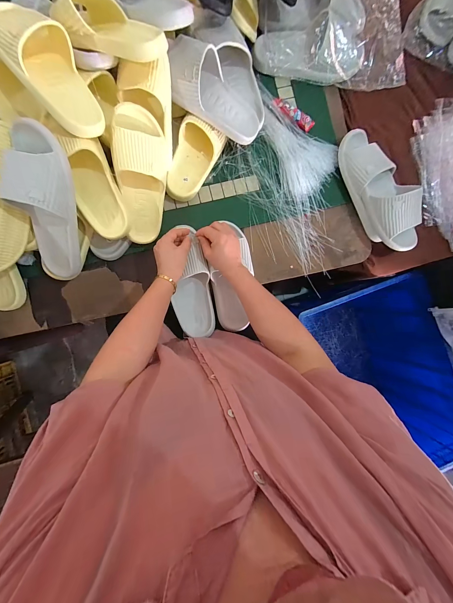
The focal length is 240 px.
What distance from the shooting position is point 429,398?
3.226ft

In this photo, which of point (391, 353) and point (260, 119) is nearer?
point (260, 119)

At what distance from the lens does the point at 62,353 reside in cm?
99.7

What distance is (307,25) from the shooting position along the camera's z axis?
0.579 meters

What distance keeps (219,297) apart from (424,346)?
2.865 ft

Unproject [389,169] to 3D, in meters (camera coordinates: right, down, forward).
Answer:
(0.400, -0.325, 0.586)

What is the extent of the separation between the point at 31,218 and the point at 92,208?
113 mm

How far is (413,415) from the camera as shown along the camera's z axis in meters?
1.053

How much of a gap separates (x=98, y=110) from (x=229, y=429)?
21.35 inches

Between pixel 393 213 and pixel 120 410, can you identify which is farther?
pixel 393 213

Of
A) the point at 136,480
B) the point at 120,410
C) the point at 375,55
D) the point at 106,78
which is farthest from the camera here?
the point at 375,55

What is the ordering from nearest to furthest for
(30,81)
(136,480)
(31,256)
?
(136,480), (30,81), (31,256)

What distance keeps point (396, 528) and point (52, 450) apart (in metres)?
0.310

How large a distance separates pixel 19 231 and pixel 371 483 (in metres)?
0.637

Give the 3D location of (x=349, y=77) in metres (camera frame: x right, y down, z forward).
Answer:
(0.316, -0.577, 0.608)

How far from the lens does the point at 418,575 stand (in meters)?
0.169

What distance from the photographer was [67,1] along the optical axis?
366 mm

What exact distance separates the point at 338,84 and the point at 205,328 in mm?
713

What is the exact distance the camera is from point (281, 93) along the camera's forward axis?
611 millimetres

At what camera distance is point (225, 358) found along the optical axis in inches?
15.99

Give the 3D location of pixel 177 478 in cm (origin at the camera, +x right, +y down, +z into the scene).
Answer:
(-4.3, 15.6, 20.7)

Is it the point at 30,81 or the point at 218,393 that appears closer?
the point at 218,393

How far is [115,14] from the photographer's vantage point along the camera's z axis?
46.3 cm
